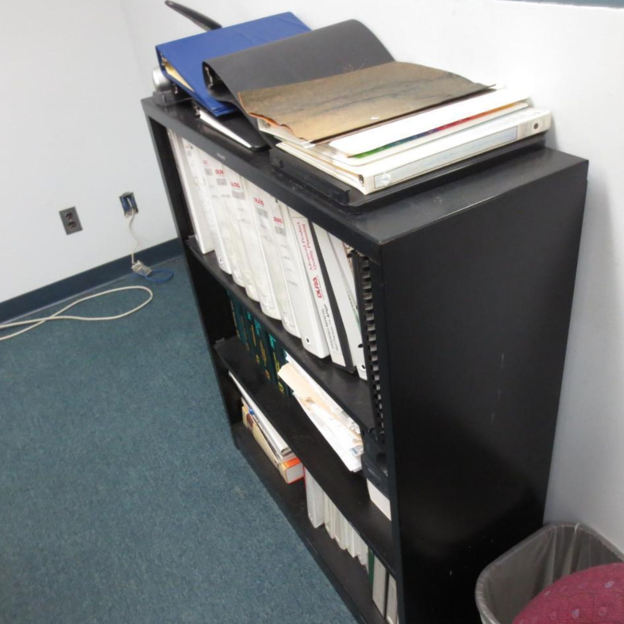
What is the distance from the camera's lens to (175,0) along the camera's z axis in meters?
1.57

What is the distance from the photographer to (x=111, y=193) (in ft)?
7.89

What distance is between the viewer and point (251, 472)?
159 centimetres

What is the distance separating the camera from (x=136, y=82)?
2286mm

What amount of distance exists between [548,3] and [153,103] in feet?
2.44

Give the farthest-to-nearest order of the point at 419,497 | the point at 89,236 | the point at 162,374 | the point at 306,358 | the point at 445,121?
the point at 89,236, the point at 162,374, the point at 306,358, the point at 419,497, the point at 445,121

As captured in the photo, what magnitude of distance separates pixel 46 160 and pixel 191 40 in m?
1.45

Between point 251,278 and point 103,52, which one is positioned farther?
point 103,52

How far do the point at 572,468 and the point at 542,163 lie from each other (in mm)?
512

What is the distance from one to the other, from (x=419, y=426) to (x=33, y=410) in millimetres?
1631

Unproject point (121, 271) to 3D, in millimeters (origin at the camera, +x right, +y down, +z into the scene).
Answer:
(-845, -182, 2556)

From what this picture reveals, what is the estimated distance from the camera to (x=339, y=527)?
1.27 m

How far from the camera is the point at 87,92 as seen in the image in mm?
2210

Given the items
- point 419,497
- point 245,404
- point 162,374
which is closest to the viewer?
point 419,497

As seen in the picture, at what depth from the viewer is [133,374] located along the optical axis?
2002mm

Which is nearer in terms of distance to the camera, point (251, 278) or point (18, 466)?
point (251, 278)

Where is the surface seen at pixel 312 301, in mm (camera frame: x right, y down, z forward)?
(0, -16, 860)

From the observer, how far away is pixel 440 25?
0.78 metres

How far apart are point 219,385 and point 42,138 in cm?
132

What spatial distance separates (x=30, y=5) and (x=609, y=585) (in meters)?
2.33

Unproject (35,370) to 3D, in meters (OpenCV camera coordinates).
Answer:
(-1.01, 0.21, 2.10)

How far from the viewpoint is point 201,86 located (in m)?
0.93
